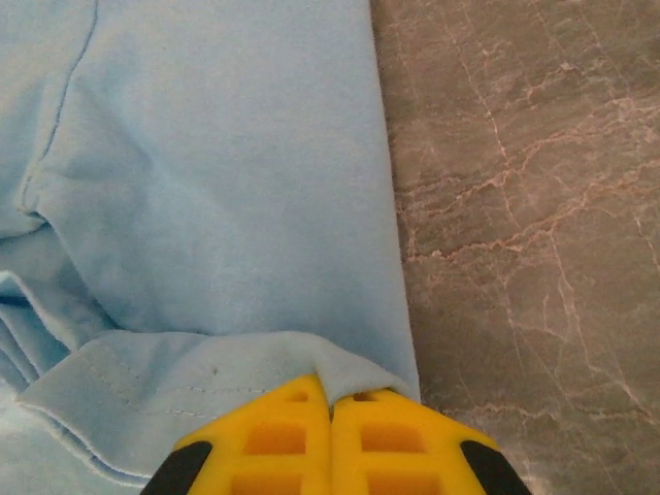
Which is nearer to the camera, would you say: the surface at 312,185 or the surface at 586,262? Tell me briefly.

The surface at 586,262 is closer to the camera.

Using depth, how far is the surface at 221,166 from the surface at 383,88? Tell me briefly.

61 mm

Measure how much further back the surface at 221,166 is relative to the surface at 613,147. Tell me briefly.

Around 34 mm, I think.

